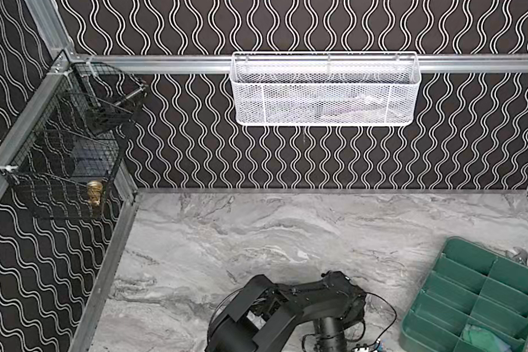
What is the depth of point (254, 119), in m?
0.919
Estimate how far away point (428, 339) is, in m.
0.938
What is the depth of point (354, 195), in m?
1.229
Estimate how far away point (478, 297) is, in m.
0.939
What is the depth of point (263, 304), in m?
0.634
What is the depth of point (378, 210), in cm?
119.3
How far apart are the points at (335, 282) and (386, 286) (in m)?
0.301
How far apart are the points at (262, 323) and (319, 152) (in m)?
0.494
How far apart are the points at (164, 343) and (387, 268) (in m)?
0.554
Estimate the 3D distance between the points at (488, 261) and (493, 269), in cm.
2.8
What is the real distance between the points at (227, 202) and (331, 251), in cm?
33.7
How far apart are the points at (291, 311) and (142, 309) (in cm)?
55.5
